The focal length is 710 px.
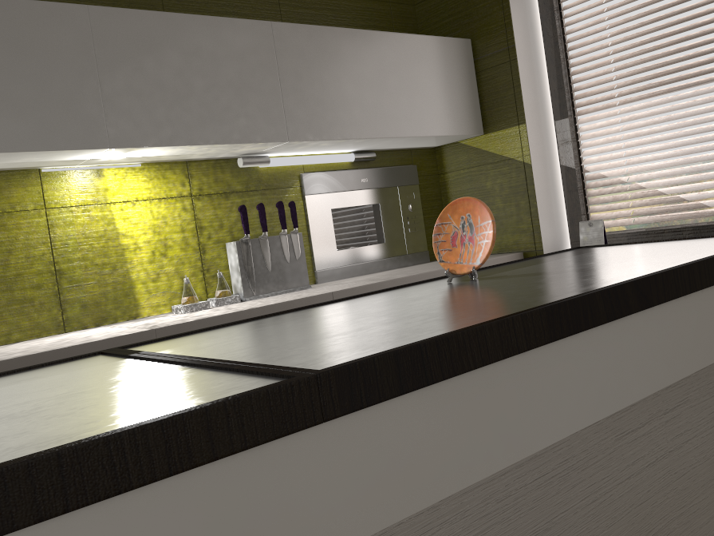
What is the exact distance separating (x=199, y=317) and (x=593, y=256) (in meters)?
1.18

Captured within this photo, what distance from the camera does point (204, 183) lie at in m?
2.69

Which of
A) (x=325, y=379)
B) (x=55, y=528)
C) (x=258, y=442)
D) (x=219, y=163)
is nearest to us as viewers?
(x=55, y=528)

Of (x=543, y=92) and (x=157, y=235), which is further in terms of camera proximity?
(x=543, y=92)

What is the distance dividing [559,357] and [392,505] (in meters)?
0.36

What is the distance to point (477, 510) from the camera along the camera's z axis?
1.20 m

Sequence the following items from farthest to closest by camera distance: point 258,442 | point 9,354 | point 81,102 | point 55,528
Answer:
point 81,102 > point 9,354 > point 258,442 > point 55,528

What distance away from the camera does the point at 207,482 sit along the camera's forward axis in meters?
0.68

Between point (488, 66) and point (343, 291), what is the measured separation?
4.35 ft

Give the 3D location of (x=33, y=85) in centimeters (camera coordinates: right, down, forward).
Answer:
(-91, -52, 201)

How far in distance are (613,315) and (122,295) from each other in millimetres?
1827

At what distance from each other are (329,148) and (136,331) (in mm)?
1194

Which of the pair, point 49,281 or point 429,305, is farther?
point 49,281

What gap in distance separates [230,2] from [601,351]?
224 centimetres

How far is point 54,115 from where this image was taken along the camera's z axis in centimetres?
204

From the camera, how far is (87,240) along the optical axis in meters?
2.41

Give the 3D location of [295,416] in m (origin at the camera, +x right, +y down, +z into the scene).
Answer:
(-0.06, 0.15, 0.74)

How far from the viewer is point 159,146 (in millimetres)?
2230

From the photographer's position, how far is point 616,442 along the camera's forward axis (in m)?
1.47

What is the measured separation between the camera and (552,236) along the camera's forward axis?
3.09 m

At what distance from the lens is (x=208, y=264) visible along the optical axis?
2.68m

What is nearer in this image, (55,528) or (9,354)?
(55,528)

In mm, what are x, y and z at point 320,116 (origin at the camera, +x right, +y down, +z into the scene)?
(-136, -564, 2623)
